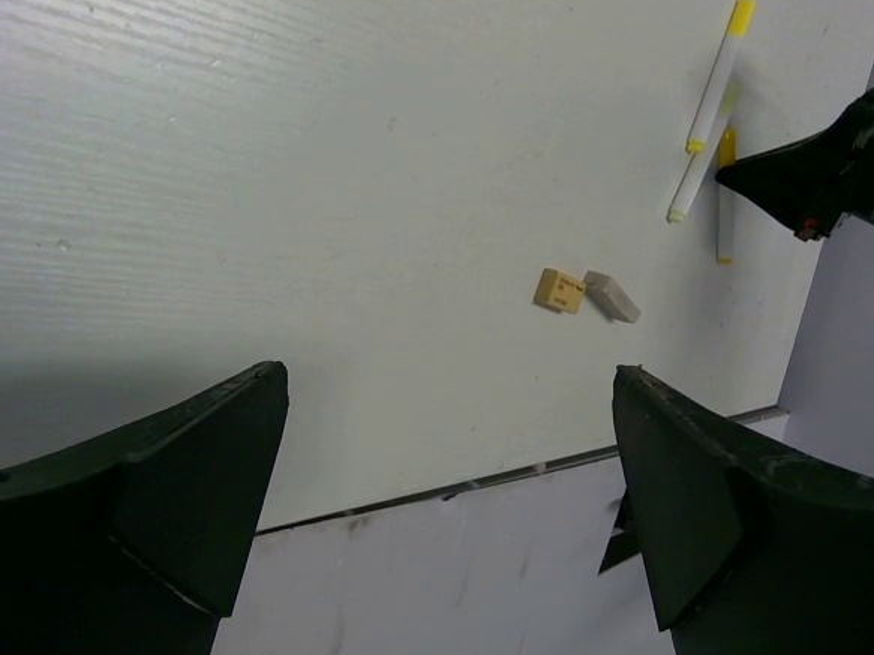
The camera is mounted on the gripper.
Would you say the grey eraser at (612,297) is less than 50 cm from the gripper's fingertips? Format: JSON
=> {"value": true}
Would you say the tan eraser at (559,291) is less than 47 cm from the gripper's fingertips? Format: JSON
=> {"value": true}
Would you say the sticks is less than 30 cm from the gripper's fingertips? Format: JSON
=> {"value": false}
